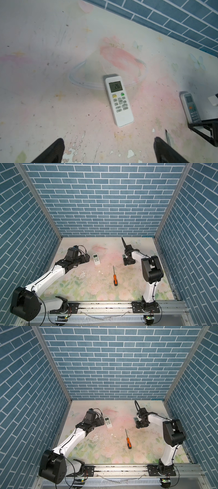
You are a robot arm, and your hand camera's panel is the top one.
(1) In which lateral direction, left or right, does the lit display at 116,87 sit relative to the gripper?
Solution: Right
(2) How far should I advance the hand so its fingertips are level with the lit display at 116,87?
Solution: 18.1 centimeters
